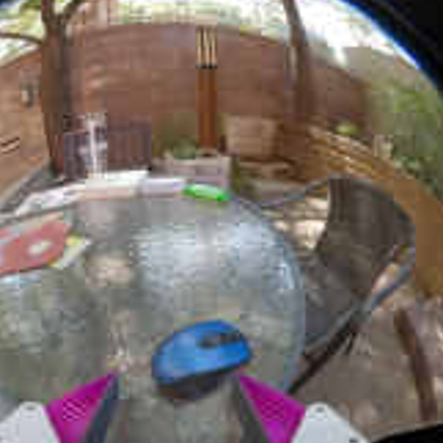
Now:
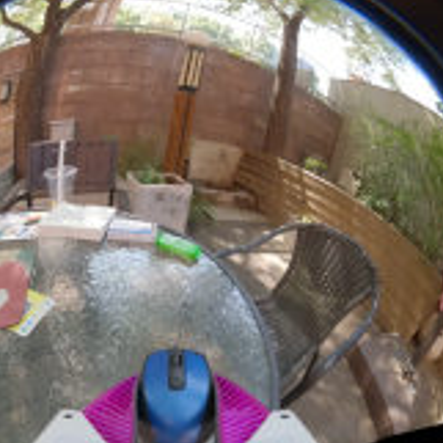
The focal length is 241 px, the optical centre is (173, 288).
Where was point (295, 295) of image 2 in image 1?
[336, 250]
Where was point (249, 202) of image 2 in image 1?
[290, 172]
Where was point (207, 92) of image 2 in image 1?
[230, 69]
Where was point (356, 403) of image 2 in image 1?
[403, 371]
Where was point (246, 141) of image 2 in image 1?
[277, 113]
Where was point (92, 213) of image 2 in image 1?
[125, 175]
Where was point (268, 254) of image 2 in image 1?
[313, 221]
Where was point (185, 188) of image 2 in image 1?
[223, 160]
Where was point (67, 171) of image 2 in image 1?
[99, 146]
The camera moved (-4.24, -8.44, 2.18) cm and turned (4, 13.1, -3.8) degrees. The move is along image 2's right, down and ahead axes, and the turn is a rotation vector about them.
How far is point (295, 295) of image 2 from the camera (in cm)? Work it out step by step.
Same point in image 1: (336, 250)
Lens distortion: too large to triangulate
Estimated depth ≈ 90.3 cm
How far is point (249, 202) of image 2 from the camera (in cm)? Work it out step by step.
Same point in image 1: (290, 172)
Lens distortion: too large to triangulate
Estimated depth ≈ 312.6 cm
